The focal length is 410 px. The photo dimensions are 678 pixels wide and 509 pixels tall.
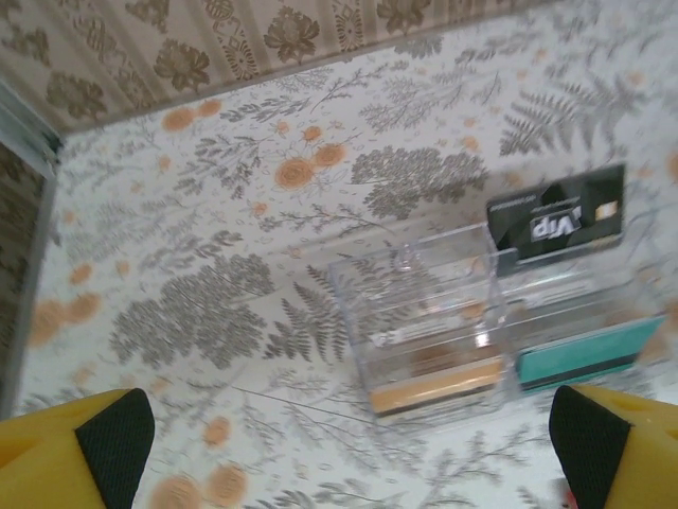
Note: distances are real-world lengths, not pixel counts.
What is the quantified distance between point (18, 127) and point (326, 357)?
477 millimetres

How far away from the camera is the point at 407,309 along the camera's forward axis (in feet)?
1.11

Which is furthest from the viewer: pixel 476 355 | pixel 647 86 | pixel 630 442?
pixel 647 86

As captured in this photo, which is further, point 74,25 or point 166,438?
point 74,25

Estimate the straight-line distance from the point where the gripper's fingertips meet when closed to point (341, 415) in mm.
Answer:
231

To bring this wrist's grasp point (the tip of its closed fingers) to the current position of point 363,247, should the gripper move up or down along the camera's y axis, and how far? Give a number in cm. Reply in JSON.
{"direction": "up", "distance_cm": 4.1}

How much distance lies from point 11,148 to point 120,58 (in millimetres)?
177

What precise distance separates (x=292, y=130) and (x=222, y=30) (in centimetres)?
15.4

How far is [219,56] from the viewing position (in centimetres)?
50.6

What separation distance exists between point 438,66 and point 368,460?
0.41m

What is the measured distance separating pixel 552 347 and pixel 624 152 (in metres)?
0.23

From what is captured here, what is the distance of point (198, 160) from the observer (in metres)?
0.46

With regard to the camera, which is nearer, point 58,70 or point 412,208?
point 412,208

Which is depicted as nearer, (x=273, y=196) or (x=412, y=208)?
(x=412, y=208)

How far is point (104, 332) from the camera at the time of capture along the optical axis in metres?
0.37

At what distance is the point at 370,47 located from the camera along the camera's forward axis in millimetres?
514

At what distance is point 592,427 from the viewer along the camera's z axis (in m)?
0.08

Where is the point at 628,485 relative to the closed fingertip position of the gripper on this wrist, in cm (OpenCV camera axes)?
(4.7, 0.5, -2.4)

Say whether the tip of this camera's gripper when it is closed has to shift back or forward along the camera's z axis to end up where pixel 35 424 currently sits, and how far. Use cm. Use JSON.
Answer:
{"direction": "back", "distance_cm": 2.0}

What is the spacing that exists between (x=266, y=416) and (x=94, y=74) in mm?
455

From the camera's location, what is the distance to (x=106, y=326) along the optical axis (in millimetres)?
376

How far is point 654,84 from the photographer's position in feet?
1.34

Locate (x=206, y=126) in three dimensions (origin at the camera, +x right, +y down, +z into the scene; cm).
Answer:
(-16.0, -15.1, 48.3)

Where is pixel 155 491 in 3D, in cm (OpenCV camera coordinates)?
(-13.9, 17.5, 30.3)

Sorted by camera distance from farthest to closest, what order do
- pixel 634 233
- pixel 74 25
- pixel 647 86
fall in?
pixel 74 25 > pixel 647 86 > pixel 634 233

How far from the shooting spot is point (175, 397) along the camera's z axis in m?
0.34

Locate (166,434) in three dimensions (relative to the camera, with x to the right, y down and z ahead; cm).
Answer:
(-13.8, 14.1, 32.2)
